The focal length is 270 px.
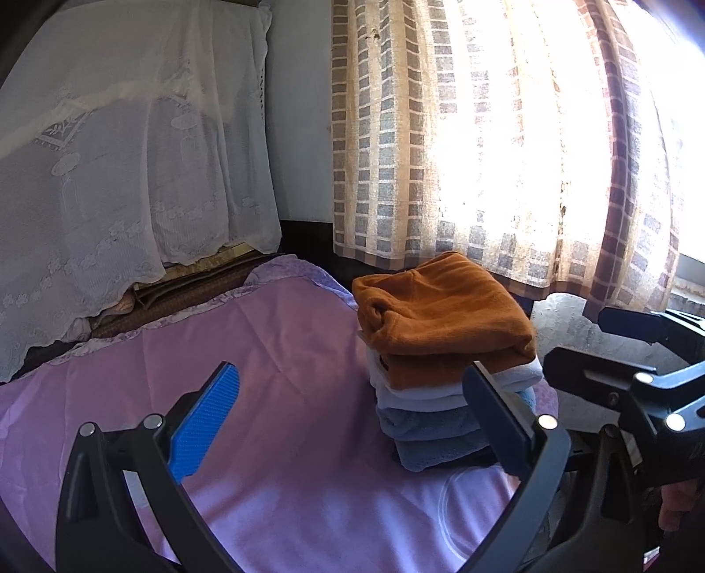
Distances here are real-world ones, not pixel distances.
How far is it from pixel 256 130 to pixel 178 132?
0.293 metres

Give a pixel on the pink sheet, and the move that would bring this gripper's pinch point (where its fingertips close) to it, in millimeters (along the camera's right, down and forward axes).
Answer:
(265,353), offset (-165, 91, 369)

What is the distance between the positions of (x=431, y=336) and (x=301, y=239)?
831 mm

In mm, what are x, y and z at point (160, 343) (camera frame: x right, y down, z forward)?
(-415, 119, 479)

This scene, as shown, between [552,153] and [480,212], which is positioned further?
[480,212]

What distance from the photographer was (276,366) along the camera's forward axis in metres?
0.466

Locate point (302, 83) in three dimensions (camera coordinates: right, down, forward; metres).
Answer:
(-0.166, -0.720, 0.740)

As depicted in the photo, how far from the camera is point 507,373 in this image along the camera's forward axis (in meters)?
0.211

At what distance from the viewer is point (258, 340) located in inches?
20.78

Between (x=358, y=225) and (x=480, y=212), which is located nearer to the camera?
(x=480, y=212)

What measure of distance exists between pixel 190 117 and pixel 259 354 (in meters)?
0.704

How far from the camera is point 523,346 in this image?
19.8cm

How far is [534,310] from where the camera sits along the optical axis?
57.0 centimetres

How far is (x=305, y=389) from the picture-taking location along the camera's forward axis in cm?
41.5

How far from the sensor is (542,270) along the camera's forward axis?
1.415 ft

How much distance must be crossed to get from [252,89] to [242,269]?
0.664 m

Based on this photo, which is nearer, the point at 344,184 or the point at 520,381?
the point at 520,381

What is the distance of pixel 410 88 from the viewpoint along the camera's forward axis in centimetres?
49.3

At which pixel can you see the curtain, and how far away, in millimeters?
[485, 154], 487 millimeters
